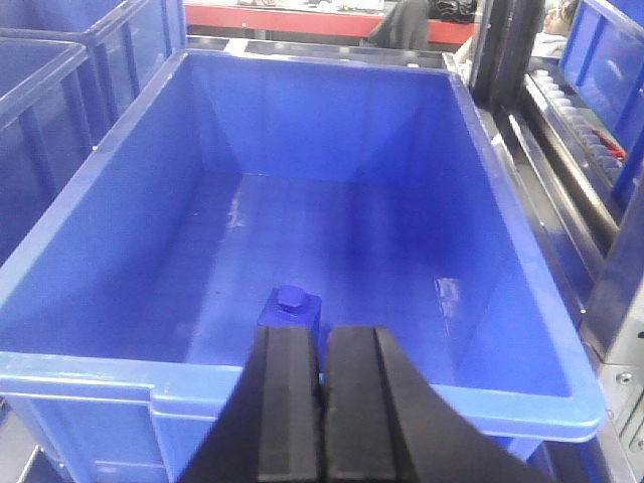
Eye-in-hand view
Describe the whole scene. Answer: A wrist or gripper camera looks down into an open, deep blue plastic bin with a small blue object near its front wall. Dark gripper parts reach in from the bottom edge of the photo. More blue containers and some metal framework surround the bin.
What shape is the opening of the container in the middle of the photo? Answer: It is roughly rectangular.
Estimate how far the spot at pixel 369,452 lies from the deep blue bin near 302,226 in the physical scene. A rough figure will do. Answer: 22 inches
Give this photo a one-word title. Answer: Bin
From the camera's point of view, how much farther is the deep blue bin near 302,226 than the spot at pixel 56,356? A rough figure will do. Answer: 14 inches
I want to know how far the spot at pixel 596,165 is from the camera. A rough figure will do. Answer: 30 inches
